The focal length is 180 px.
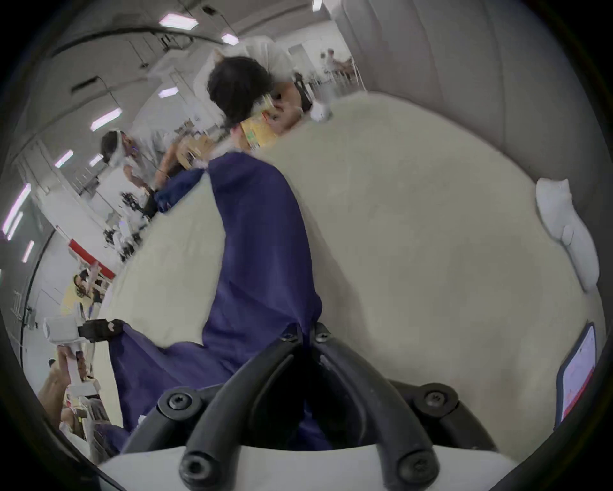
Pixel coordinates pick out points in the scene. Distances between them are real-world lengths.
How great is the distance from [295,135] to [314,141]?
127 mm

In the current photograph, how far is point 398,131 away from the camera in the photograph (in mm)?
266

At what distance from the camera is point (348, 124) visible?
0.361 m

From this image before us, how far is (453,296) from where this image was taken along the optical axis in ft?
0.359

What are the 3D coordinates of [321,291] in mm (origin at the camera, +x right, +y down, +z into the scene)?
(14, 42, 165)

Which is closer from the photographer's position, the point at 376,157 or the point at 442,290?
the point at 442,290

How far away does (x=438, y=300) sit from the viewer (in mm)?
114

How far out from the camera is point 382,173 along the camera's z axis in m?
0.218

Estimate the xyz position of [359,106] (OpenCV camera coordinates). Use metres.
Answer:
(0.161, -0.424, 0.432)

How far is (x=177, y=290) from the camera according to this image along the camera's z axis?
0.897 ft

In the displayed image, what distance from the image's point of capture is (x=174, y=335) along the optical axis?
0.214 m

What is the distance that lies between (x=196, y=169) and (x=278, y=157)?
57.2cm

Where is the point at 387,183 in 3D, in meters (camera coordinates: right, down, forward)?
(0.101, -0.077, 0.204)

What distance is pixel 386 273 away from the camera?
0.482 feet

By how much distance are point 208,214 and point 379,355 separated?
430 mm

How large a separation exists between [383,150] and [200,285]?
1.172 ft

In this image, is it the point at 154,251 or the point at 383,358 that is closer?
the point at 383,358

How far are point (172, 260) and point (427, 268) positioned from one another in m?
0.474

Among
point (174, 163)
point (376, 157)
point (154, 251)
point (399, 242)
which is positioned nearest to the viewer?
point (399, 242)

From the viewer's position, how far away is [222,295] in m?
0.203

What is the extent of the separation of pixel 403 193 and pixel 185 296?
35.1 centimetres

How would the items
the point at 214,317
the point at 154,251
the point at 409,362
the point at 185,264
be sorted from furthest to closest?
the point at 154,251 → the point at 185,264 → the point at 214,317 → the point at 409,362

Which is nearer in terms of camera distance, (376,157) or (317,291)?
(317,291)
